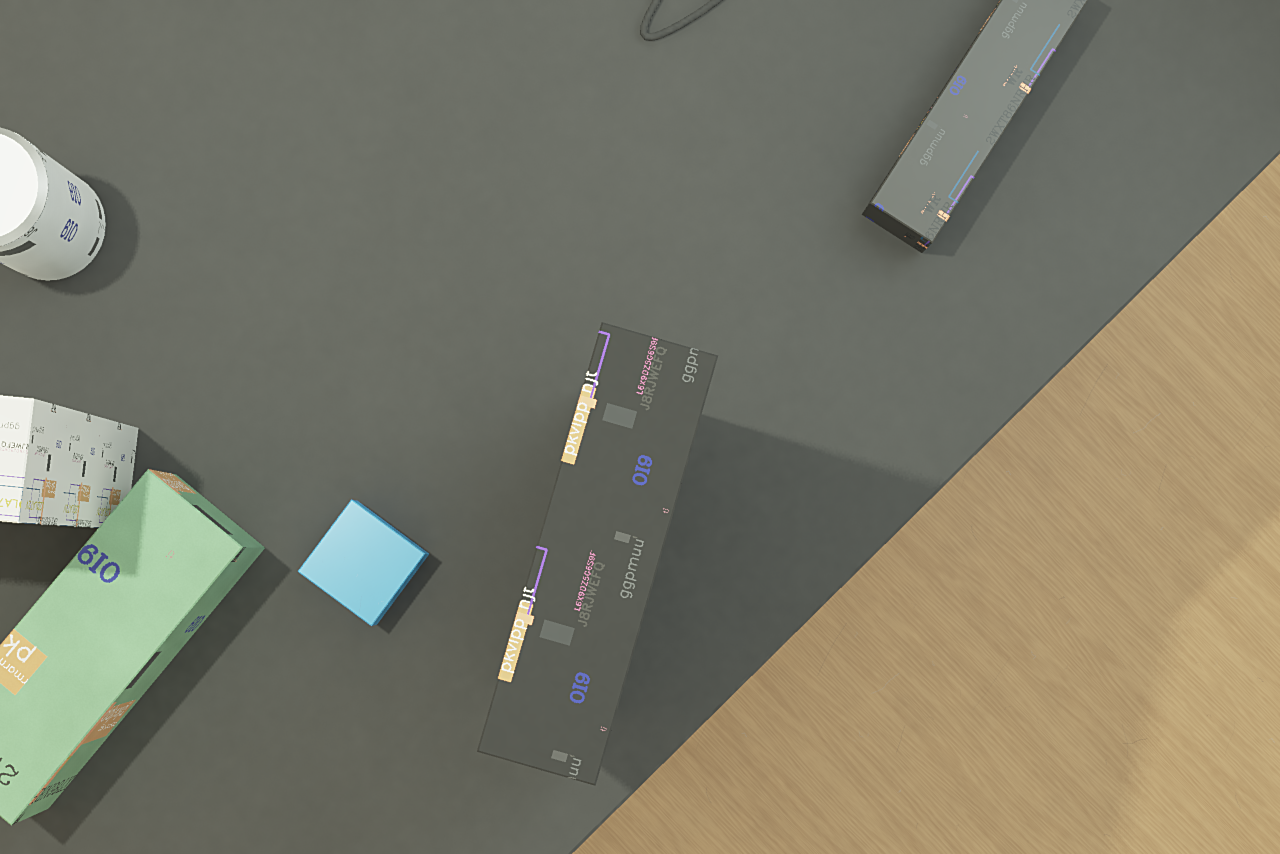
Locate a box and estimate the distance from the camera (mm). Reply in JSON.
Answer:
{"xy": [109, 633], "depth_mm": 1010}

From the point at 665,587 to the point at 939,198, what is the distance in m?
0.280

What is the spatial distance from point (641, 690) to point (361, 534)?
0.619ft

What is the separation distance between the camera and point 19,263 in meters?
1.026

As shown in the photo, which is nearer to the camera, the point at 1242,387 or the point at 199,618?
the point at 199,618

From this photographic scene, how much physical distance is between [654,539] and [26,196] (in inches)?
16.35

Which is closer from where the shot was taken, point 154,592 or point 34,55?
point 154,592

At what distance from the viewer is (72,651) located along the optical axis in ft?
3.309

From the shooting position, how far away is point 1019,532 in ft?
5.722

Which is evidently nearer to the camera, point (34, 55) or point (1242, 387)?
point (34, 55)

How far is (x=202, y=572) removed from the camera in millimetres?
1013

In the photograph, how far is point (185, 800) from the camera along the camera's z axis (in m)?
1.072

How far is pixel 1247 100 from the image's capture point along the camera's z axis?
111.5 centimetres

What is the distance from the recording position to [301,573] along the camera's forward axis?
105.7 cm

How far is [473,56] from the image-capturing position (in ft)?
3.632

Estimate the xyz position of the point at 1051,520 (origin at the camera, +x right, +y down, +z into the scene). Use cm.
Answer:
(39.3, 8.9, 174.6)

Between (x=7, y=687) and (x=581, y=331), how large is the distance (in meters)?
0.383

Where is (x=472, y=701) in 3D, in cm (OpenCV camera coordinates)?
(-9.9, 16.2, 107.9)
